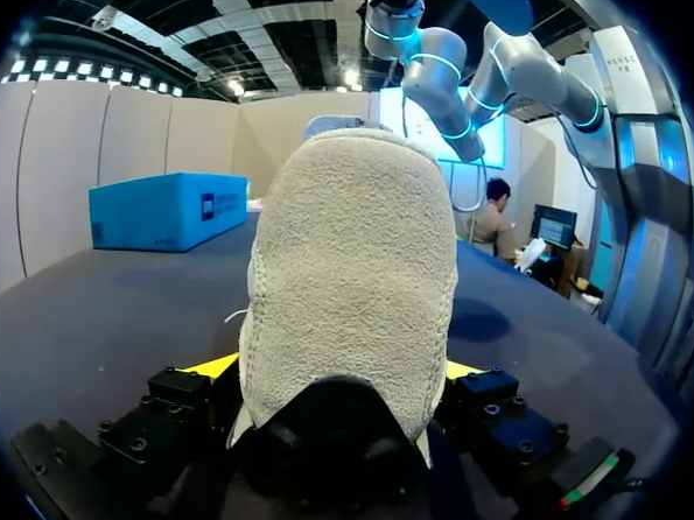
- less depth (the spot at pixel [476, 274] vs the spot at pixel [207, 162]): the spot at pixel [476, 274]
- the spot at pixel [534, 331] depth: 0.20 m
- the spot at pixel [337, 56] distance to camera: 3.65 m
